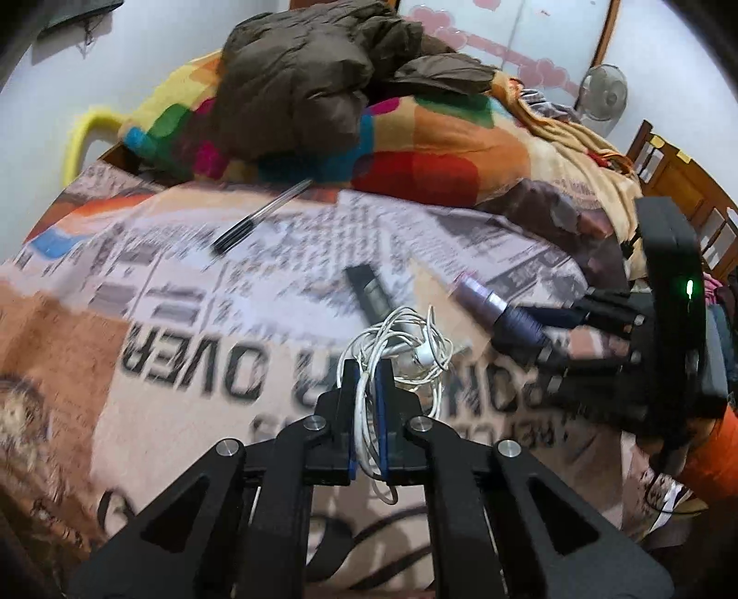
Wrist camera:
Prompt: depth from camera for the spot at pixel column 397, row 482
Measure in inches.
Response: Around 2.5 inches.

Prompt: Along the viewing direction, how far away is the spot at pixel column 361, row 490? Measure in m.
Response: Around 0.132 metres.

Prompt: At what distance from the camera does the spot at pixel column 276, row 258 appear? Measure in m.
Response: 0.221 metres or so.

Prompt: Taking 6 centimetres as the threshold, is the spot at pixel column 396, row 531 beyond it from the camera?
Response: yep

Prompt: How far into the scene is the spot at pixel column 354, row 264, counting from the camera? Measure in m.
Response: Roughly 0.228 metres from the viewpoint.

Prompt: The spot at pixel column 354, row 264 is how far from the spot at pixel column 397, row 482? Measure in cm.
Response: Close to 18.2 centimetres.

